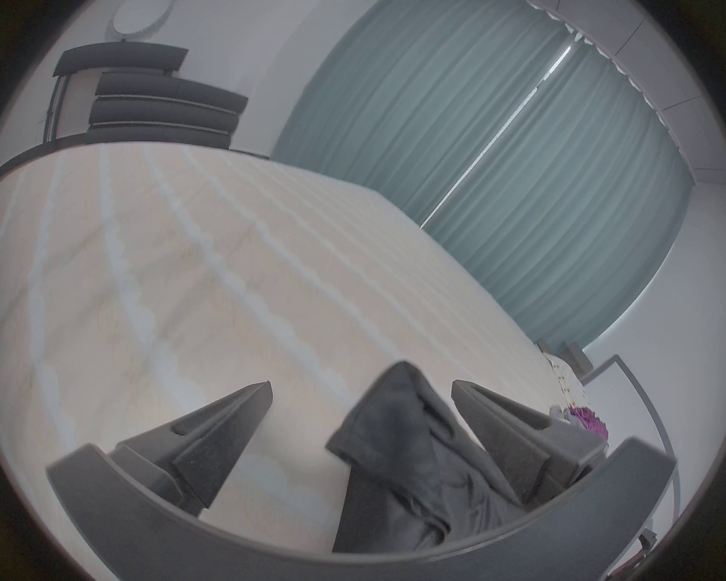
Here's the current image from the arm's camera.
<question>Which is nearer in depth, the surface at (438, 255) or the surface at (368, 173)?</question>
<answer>the surface at (438, 255)</answer>
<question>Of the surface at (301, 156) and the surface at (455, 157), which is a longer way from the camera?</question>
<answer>the surface at (301, 156)</answer>
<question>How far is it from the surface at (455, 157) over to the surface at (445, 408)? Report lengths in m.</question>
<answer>1.46m</answer>
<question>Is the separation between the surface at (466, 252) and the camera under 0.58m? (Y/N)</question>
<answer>N</answer>
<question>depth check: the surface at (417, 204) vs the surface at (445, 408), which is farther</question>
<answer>the surface at (417, 204)</answer>
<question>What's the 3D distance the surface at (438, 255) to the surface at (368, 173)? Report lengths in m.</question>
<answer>1.00m</answer>
